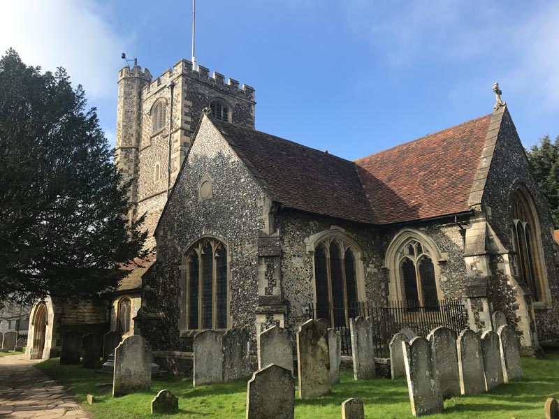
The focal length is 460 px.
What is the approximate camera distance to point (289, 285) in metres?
12.8

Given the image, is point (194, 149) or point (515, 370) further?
point (194, 149)

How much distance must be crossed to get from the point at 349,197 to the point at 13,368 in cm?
1474

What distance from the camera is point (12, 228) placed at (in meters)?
13.4

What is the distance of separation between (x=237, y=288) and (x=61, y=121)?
27.0 feet

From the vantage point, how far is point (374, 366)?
409 inches

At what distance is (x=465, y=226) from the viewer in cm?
1403

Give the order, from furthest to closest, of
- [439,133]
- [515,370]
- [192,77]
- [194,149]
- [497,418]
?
[192,77] → [439,133] → [194,149] → [515,370] → [497,418]

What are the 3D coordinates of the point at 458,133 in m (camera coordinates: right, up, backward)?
(7.19, 3.08, -18.36)

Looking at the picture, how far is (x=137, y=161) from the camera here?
105 ft

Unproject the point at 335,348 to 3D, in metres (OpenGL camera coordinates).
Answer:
(1.22, -3.05, -9.98)

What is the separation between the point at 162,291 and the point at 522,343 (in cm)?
1139

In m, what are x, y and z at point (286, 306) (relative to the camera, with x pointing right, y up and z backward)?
(0.18, -2.61, -12.18)

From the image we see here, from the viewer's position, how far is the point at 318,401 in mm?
8148

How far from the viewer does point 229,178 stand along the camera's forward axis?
1447cm

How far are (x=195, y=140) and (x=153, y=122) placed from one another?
661 inches

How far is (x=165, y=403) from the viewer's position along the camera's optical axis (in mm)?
8039

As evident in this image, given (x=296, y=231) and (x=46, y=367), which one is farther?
(x=46, y=367)

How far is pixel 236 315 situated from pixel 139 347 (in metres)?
3.52

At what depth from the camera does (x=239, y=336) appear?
10930 millimetres

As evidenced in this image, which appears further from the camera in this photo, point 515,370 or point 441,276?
point 441,276

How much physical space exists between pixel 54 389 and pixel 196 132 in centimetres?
919

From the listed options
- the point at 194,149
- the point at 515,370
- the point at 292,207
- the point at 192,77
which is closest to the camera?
the point at 515,370
